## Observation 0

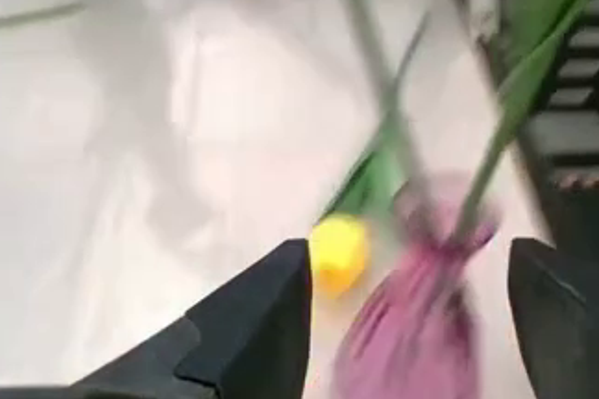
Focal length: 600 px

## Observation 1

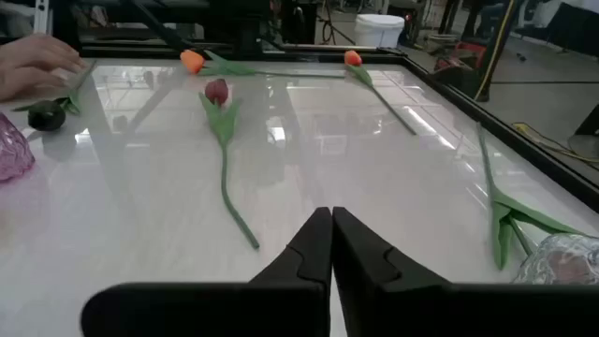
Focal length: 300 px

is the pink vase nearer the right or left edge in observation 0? right
